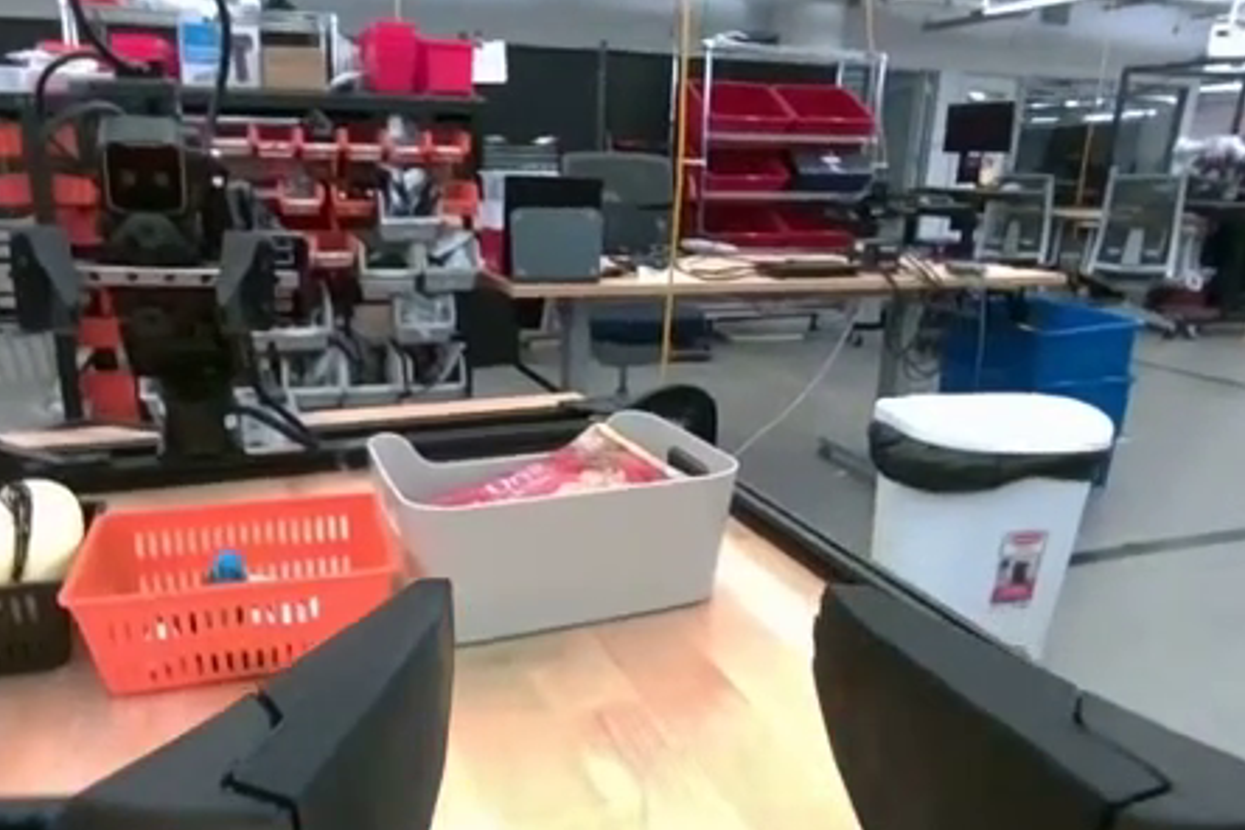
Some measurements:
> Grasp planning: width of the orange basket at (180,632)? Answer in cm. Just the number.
14.2
